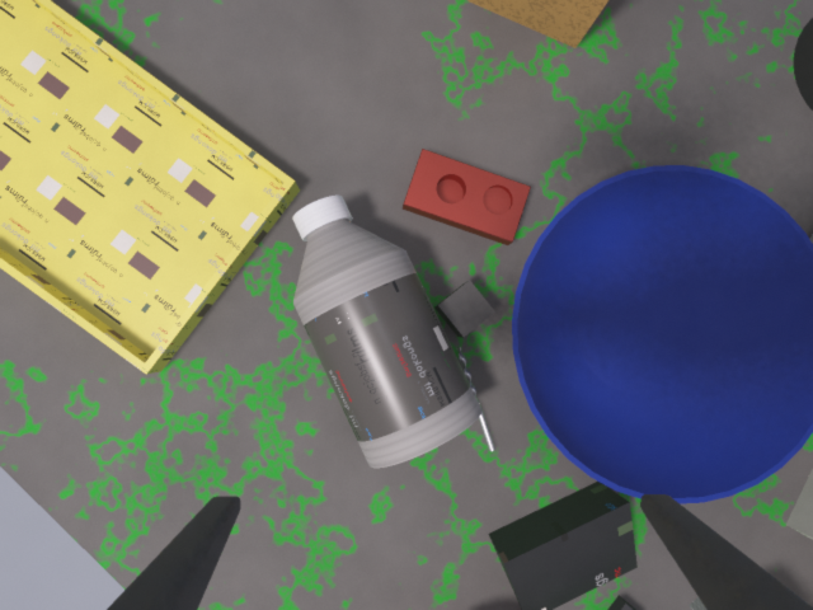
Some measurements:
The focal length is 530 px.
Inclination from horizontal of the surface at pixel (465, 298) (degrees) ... 0
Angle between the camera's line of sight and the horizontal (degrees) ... 86
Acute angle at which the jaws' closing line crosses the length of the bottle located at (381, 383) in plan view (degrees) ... 65
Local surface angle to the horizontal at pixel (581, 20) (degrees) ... 90
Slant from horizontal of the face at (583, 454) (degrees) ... 61
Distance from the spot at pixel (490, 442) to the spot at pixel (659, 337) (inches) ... 5
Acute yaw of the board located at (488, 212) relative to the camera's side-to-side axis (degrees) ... 19
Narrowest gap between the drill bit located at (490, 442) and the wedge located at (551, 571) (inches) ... 2
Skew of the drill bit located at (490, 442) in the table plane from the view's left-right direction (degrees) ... 72
